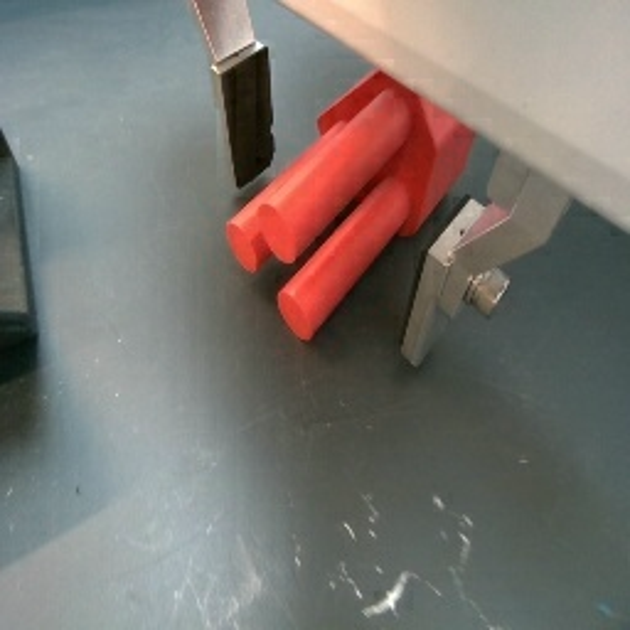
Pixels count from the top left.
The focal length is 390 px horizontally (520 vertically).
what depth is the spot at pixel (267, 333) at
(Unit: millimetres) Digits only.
137
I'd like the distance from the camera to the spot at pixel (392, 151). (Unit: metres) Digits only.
0.132
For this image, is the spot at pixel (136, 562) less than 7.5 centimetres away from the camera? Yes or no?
No.
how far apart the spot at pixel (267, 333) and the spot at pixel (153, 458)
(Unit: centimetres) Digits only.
4.8
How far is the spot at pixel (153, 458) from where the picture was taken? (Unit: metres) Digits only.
0.113
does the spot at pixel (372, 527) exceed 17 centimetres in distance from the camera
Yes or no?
No.
